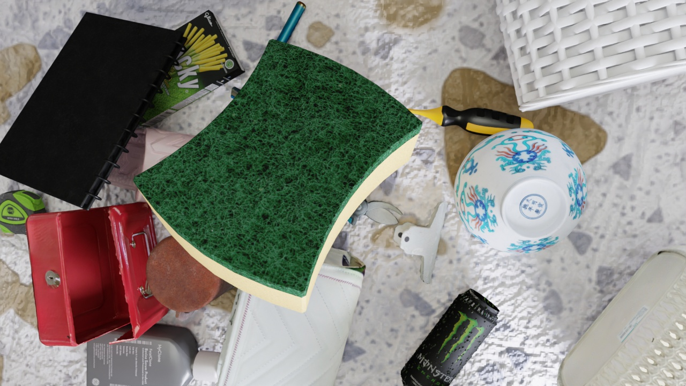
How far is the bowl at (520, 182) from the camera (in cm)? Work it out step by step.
Edge pixels: (454, 190), (587, 190)
Real size across the view: about 14.2 cm
Apparent size = 587 - 454 = 133 px
Focal length: about 490 px
Depth = focal length * real size / apparent size = 490 * 14.2 / 133 = 52.3 cm
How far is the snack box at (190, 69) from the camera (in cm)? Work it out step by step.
Edge pixels: (141, 125), (241, 66)
Real size across the view: about 14.5 cm
Apparent size = sqrt((241 - 141)^2 + (125 - 66)^2) = 116 px
Depth = focal length * real size / apparent size = 490 * 14.5 / 116 = 61.2 cm
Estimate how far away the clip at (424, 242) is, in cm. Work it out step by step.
Edge pixels: (444, 202), (425, 283)
Real size across the view: about 9.9 cm
Apparent size = sqrt((444 - 425)^2 + (283 - 202)^2) = 83 px
Depth = focal length * real size / apparent size = 490 * 9.9 / 83 = 58.4 cm
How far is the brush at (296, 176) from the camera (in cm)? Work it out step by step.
Edge pixels: (347, 67), (208, 271)
Real size across the view: about 25.8 cm
Apparent size = sqrt((347 - 208)^2 + (271 - 67)^2) = 247 px
Depth = focal length * real size / apparent size = 490 * 25.8 / 247 = 51.2 cm
